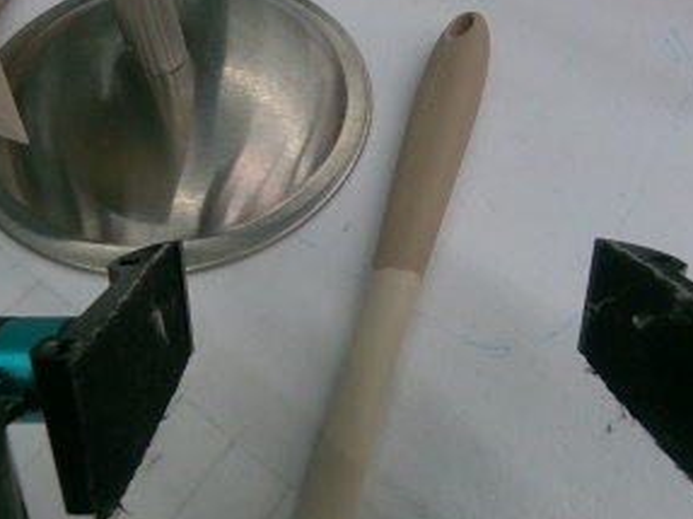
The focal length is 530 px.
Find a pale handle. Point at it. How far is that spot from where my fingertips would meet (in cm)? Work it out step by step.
Where the fingertips would meet: pixel (373, 280), depth ≈ 11.2 cm
Pale handle: pixel (443, 117), depth ≈ 17.3 cm
Forward = object depth - fingertip depth = 17.3 - 11.2 = 6.1 cm
Right of the fingertips ≈ 2.8 cm
Down from the fingertips ≈ -5.0 cm
Straight-line distance = √(forward² + right² + down²) = √(6.1² + 2.8² + (-5.0)²) = 8.4 cm
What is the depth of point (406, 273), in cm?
14.9
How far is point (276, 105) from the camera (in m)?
0.187
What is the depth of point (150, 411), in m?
0.076
